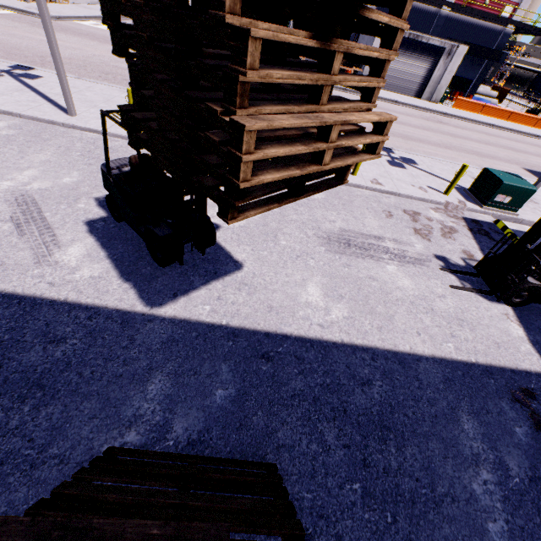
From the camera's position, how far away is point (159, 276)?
5086 millimetres

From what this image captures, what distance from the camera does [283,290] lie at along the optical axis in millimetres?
5441

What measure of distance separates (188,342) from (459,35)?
45.6 m

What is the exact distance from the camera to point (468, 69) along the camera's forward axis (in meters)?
33.5

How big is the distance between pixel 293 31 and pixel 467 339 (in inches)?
239

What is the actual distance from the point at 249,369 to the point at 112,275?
9.91 feet

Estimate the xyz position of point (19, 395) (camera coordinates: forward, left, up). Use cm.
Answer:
(334, 309, -154)

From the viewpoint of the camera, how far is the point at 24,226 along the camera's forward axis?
534 cm

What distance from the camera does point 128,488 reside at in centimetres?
226

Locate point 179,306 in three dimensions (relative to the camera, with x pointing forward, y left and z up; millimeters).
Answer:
(4699, 1579, -624)

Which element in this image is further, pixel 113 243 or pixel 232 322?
pixel 113 243

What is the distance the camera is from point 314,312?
5.18m

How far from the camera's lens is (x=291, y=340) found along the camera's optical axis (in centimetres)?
464

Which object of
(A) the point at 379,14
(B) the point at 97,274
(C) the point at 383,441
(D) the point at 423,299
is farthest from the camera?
(D) the point at 423,299

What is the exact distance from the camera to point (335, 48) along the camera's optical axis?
2.00 metres

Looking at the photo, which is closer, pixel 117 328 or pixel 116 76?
pixel 117 328

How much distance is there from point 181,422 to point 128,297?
89.8 inches

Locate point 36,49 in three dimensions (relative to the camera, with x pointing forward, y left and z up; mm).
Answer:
(15328, 13244, 12526)

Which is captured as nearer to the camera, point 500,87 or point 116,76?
point 116,76

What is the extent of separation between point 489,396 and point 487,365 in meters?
0.67

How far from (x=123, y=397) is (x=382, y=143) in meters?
4.38

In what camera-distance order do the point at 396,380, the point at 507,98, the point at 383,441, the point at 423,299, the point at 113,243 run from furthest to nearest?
the point at 507,98 > the point at 423,299 > the point at 113,243 > the point at 396,380 > the point at 383,441

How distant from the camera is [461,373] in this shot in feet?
15.8
